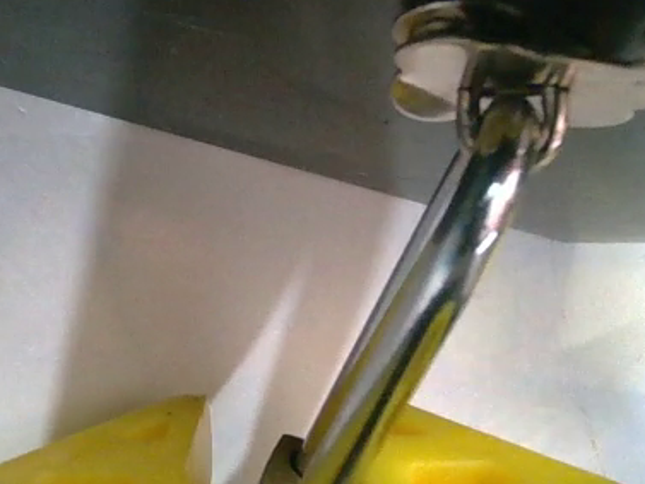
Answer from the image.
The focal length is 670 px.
> how far r the fingers from the padlock at (430,283)
My estimate: 4.7 cm.
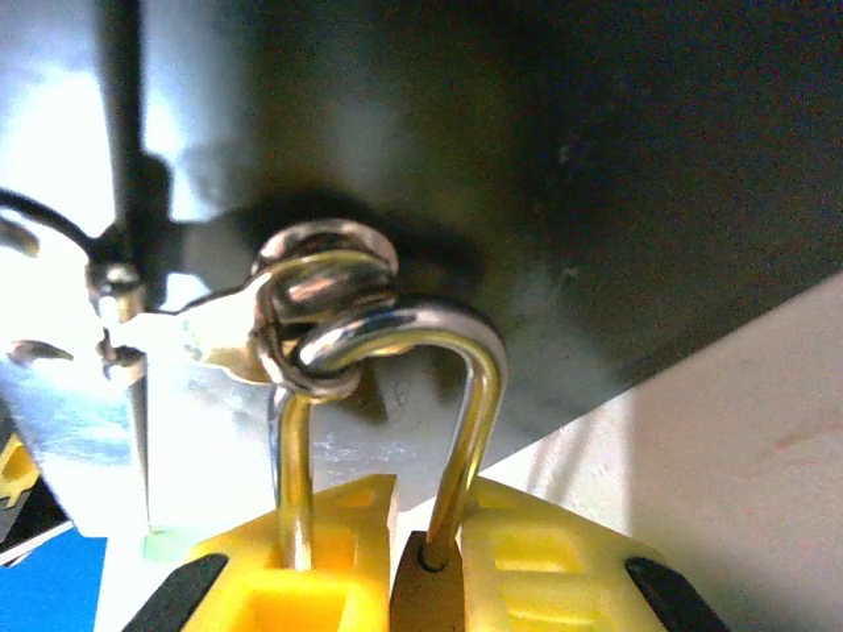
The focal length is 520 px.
> how far r the fingers from the painted box at (567,171)
My estimate: 6.8 cm.
